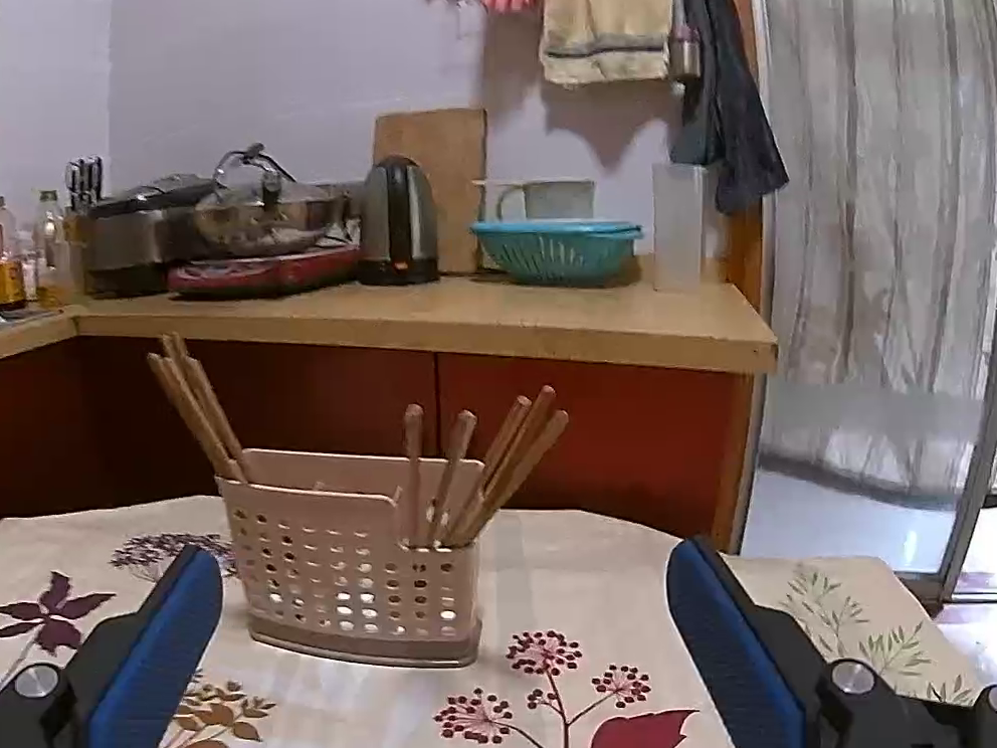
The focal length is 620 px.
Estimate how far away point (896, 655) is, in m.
0.36
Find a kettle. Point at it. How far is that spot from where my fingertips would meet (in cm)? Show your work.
Where the fingertips would meet: pixel (446, 556), depth ≈ 12.9 cm
Kettle: pixel (399, 209), depth ≈ 103.6 cm
Forward = object depth - fingertip depth = 103.6 - 12.9 = 90.7 cm
Right of the fingertips ≈ -7.4 cm
Down from the fingertips ≈ -34.2 cm
Total distance = sqrt(forward^2 + right^2 + down^2) = sqrt(90.7^2 + (-7.4)^2 + (-34.2)^2) = 97.2 cm
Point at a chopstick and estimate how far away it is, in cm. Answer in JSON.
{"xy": [550, 431], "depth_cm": 33.9}
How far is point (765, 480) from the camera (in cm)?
136.9
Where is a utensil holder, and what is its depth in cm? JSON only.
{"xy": [333, 581], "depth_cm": 41.9}
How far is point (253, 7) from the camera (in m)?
1.33
